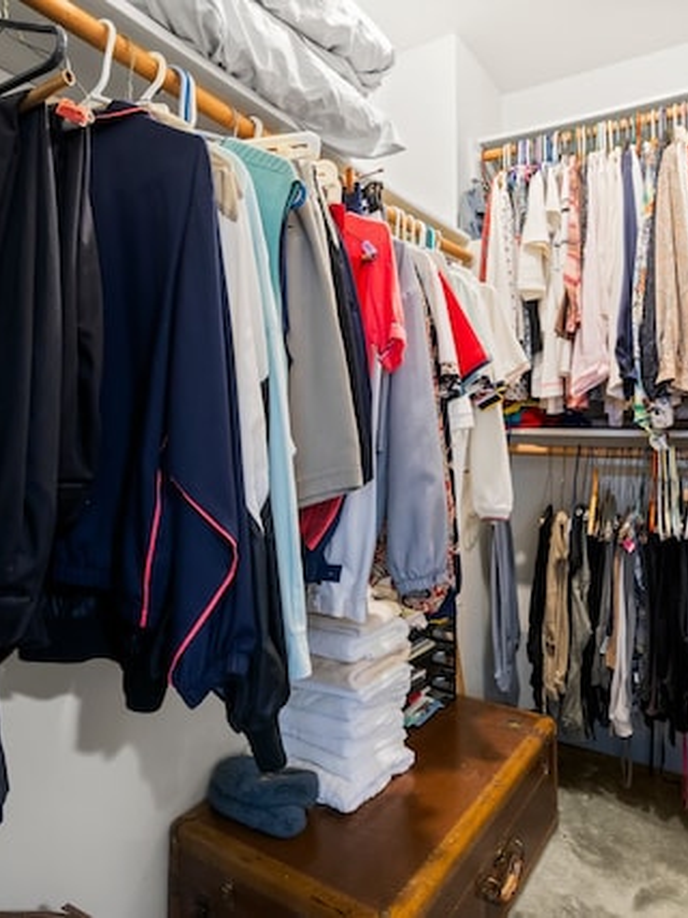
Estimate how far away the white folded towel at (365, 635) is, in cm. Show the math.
Opposite edges: (308, 645), (408, 622)
Actual span ≈ 21.2 cm
Span in the image = √((408 - 308)² + (645 - 622)²) = 103 px
Focal length ≈ 580 px
Distance from the camera = focal length · actual span / span in the image = 580 · 21.2 / 103 = 119.4 cm
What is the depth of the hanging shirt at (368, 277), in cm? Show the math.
Opposite edges: (343, 206), (388, 372)
Actual span ≈ 27.9 cm
Span in the image = √((388 - 343)² + (372 - 206)²) = 172 px
Distance from the camera = focal length · actual span / span in the image = 580 · 27.9 / 172 = 94.1 cm
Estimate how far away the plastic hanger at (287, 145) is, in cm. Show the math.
Opposite edges: (243, 141), (321, 141)
Actual span ≈ 12.4 cm
Span in the image = 321 - 243 = 78 px
Distance from the camera = focal length · actual span / span in the image = 580 · 12.4 / 78 = 92.2 cm
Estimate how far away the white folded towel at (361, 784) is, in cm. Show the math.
Opposite edges: (290, 765), (415, 756)
Actual span ≈ 24.7 cm
Span in the image = √((415 - 290)² + (765 - 756)²) = 125 px
Distance from the camera = focal length · actual span / span in the image = 580 · 24.7 / 125 = 114.6 cm
